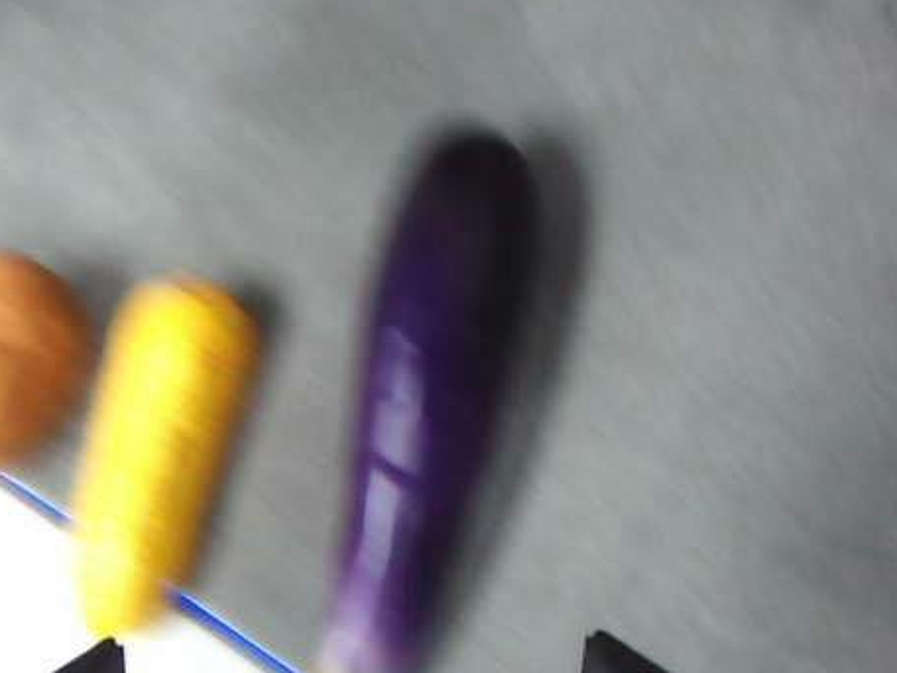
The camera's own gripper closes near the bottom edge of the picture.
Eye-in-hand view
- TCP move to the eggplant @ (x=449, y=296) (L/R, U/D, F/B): Right: 3 centimetres, up: 2 centimetres, forward: 15 centimetres
